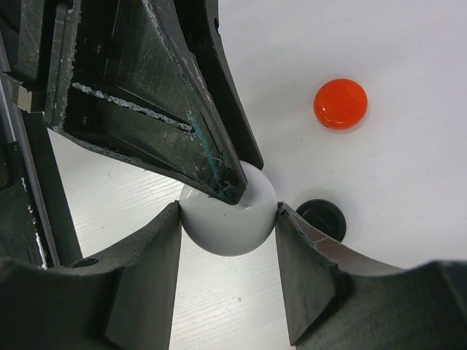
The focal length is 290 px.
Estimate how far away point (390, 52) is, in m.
0.281
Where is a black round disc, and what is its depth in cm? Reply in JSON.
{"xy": [319, 213], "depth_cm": 25.8}
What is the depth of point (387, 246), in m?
0.262
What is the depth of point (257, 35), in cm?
30.6
